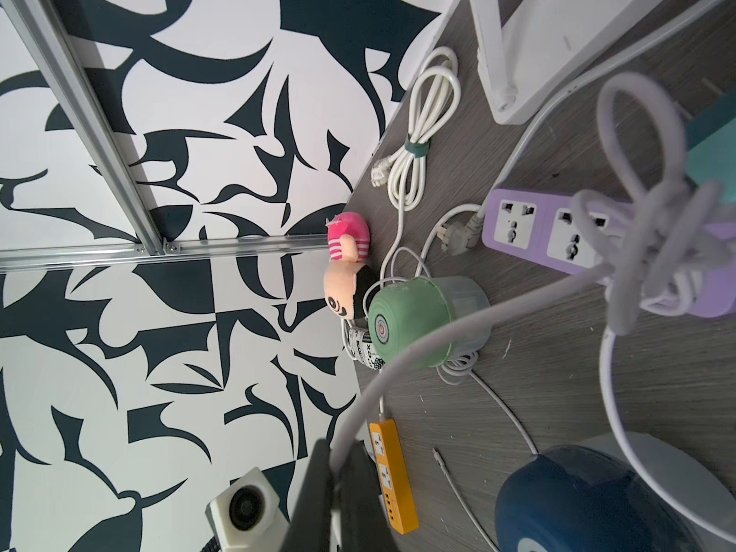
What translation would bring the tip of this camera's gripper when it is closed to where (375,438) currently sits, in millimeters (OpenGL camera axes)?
(18, -230, -481)

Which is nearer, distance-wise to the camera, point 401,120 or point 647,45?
point 647,45

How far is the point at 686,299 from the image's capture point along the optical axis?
0.17m

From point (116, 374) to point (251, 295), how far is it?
30.5 centimetres

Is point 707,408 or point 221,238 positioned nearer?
point 707,408

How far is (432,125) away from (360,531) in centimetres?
38.4

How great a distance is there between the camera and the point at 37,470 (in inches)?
19.32

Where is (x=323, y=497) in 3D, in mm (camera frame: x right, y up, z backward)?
(-11, -48, -70)

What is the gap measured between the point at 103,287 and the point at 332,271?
0.51 meters

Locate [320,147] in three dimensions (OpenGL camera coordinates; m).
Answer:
(-0.086, 0.210, -0.540)

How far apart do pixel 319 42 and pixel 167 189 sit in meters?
0.36

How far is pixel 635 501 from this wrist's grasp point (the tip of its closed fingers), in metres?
0.17

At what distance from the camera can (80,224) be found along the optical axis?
543 mm

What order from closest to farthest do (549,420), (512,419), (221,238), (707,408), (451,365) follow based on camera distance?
(707,408) → (549,420) → (512,419) → (451,365) → (221,238)

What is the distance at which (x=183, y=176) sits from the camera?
51.5cm

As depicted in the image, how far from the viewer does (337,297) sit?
51.9 centimetres

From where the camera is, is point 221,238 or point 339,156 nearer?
point 339,156

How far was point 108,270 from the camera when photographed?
63.1cm

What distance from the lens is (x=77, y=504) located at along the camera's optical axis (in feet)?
1.64

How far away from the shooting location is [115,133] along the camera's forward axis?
409 mm

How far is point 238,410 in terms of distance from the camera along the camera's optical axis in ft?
2.12

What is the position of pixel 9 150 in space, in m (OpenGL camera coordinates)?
(-0.489, 0.160, -0.381)

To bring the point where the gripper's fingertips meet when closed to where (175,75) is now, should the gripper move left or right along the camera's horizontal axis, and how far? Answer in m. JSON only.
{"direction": "left", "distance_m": 0.230}

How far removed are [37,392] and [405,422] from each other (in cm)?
67.9

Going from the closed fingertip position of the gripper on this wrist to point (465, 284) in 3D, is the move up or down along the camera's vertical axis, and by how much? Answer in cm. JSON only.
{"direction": "up", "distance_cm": 4.3}

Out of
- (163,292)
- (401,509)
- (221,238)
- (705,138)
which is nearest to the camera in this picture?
(705,138)

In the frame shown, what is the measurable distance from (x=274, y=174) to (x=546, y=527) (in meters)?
0.57
